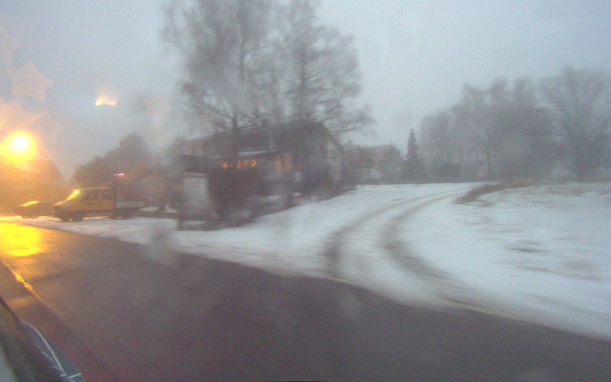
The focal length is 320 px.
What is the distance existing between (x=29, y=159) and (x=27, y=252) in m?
9.83

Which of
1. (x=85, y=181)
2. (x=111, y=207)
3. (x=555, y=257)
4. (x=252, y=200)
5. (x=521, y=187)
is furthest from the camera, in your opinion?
(x=85, y=181)

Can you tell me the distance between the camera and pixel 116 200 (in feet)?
76.4

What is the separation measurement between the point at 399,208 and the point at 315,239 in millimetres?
9838

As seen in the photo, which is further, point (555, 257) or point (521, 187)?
point (521, 187)

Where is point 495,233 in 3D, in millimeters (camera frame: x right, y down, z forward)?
(5489, 1206, 8948)

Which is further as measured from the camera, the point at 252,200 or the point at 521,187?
the point at 521,187

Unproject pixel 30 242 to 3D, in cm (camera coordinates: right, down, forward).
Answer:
(-983, 186, 1155)

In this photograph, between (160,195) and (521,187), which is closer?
(160,195)

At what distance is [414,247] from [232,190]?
7.67 metres

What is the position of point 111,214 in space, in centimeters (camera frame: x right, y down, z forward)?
(-1366, 172, 2295)

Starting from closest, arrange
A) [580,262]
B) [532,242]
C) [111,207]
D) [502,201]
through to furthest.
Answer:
[580,262] → [532,242] → [502,201] → [111,207]

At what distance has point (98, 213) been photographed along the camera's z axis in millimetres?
22111

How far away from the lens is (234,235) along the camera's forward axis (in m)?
11.0

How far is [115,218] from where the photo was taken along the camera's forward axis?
24637 mm

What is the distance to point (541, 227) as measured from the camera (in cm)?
957

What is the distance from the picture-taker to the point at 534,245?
23.5ft

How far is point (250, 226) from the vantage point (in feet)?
45.4

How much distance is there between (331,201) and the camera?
74.3 feet

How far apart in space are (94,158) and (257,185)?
39493 millimetres

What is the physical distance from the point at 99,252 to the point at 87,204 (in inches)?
598

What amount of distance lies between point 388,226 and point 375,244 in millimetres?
3510

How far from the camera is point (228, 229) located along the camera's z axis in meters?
12.8
